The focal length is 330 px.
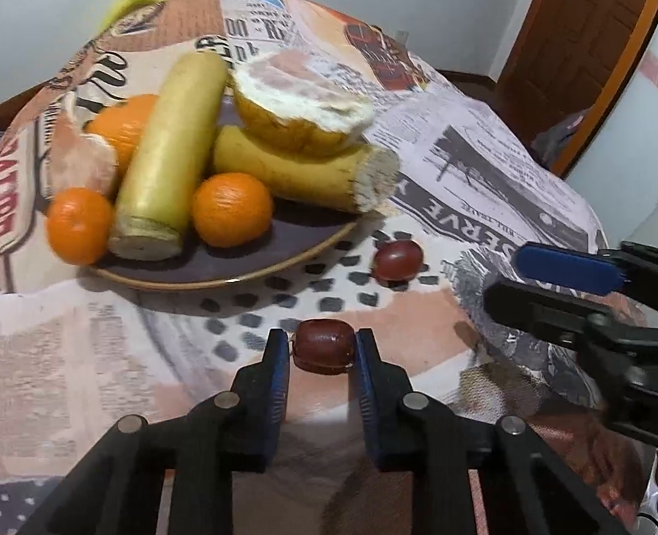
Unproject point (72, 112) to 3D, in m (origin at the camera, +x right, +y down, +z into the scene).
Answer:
(-0.151, -0.090, 0.129)

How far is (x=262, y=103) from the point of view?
4.98 inches

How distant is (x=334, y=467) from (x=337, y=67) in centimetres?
37.2

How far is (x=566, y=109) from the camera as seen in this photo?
1.352 meters

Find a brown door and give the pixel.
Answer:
(587, 22)

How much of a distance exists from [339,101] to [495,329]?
133 mm

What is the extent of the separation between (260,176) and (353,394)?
0.106 meters

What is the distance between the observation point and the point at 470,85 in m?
1.808

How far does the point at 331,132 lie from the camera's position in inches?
4.77

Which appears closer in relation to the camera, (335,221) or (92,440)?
(92,440)

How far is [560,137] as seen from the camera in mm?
1232

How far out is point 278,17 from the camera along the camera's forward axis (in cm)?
38.6

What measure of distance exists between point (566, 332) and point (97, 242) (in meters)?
0.181

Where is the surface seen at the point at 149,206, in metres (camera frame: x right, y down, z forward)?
(-0.071, -0.024, 0.113)

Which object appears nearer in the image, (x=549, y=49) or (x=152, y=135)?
(x=152, y=135)

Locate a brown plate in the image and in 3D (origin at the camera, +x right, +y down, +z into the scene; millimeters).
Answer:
[270,265], at (-23, -1, 128)

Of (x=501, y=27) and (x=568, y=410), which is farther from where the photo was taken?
(x=501, y=27)

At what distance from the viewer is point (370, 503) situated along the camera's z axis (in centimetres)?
9.8

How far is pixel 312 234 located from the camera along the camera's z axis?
15.2cm
